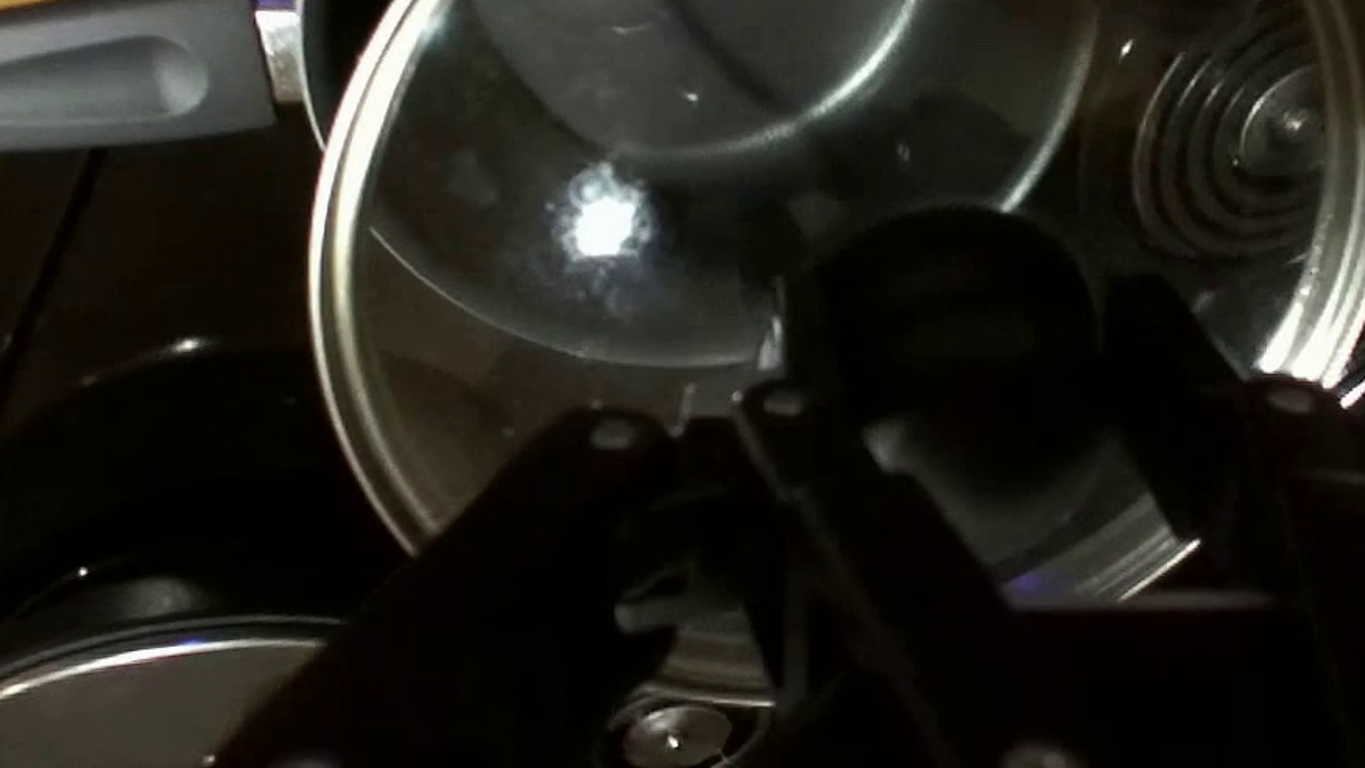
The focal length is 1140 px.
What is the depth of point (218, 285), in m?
0.40
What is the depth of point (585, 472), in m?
0.11
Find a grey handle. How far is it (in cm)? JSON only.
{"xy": [116, 69], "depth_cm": 25.5}
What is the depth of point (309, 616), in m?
0.41
